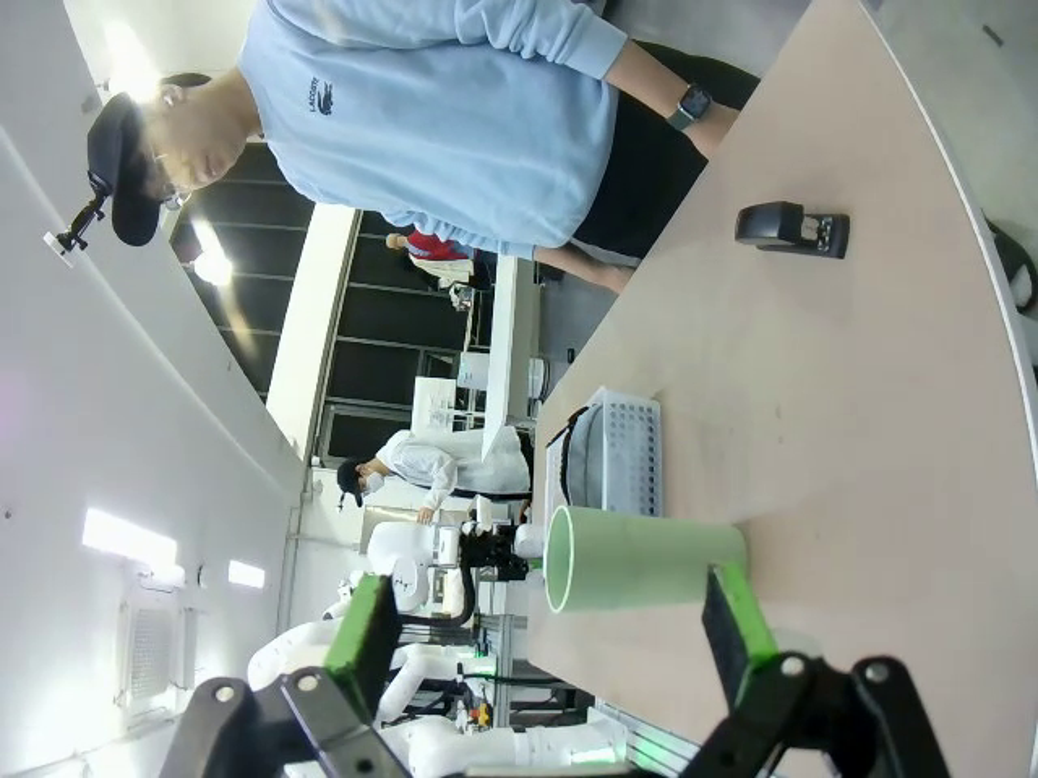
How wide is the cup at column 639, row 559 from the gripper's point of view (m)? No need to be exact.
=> Around 0.07 m across.
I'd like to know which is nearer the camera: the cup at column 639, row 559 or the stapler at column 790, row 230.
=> That's the stapler.
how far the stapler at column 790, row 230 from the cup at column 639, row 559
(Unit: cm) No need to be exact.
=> It comes to 26 cm.
